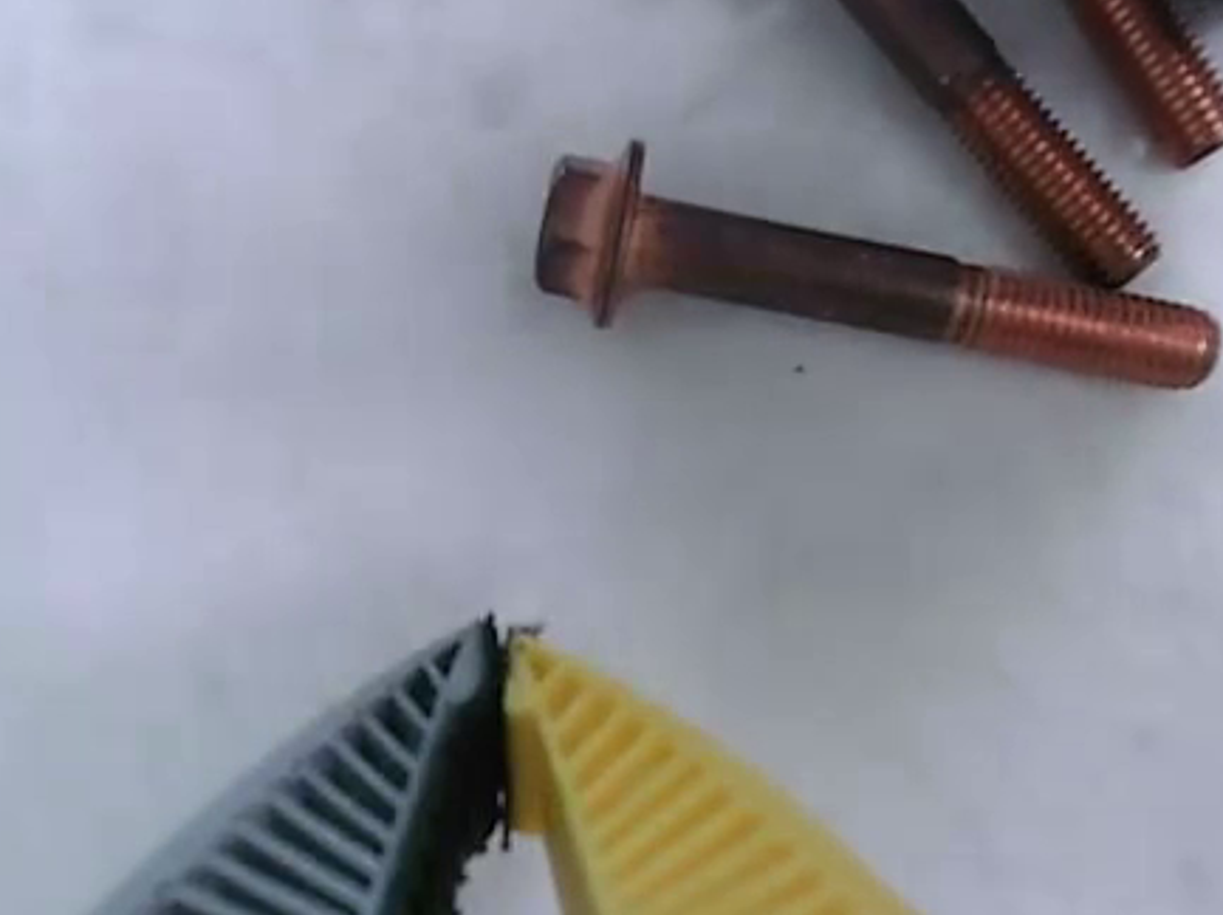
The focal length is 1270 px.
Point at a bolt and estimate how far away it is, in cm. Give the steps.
Location: (871, 292)
Edges: (547, 212), (1116, 380)
Span in pixels = sqrt((1116 - 547)**2 + (380 - 212)**2) = 593 px
Real span ~ 6.5 cm
Depth = focal length * real span / span in pixels = 1270 * 6.5 / 593 = 13.9 cm
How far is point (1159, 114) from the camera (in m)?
0.146
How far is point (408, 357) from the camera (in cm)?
15.0
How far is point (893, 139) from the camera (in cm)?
15.2
